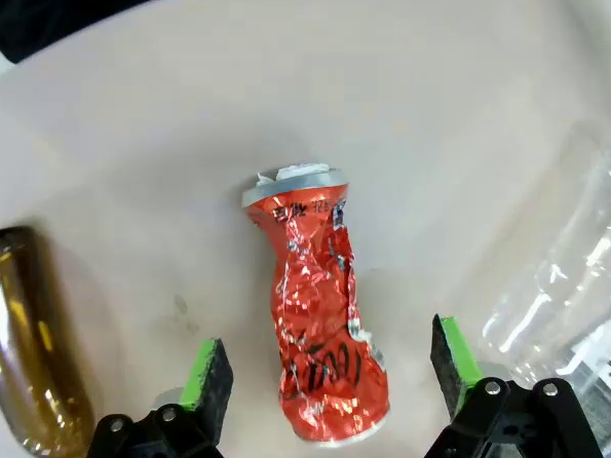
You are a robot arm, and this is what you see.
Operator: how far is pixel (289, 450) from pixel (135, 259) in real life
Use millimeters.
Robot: 145 millimeters
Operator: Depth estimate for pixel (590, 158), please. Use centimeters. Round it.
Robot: 23 centimeters
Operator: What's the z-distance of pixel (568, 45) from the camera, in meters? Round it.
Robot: 0.22 meters
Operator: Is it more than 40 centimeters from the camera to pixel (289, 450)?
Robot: No
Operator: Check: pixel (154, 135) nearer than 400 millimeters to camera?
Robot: Yes
